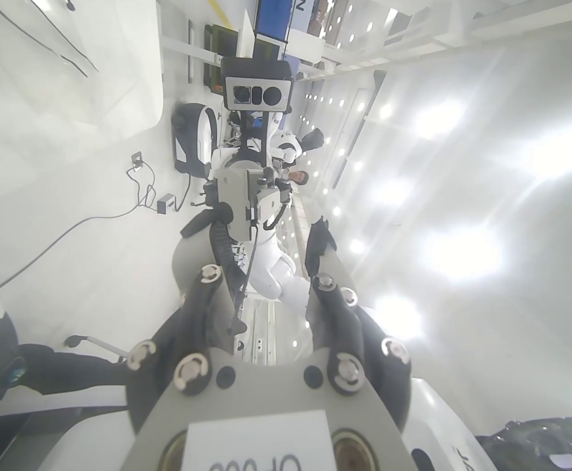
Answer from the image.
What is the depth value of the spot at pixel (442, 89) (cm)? It's about 410.5 cm away.
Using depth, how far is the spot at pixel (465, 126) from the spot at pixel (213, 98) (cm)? I'd say 432.6 cm.
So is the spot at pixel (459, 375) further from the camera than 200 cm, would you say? Yes
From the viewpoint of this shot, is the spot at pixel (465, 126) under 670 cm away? Yes
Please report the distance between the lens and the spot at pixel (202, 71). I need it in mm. Somewhere near 2261 mm.
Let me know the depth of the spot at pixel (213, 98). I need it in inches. The depth is 111.2 in.
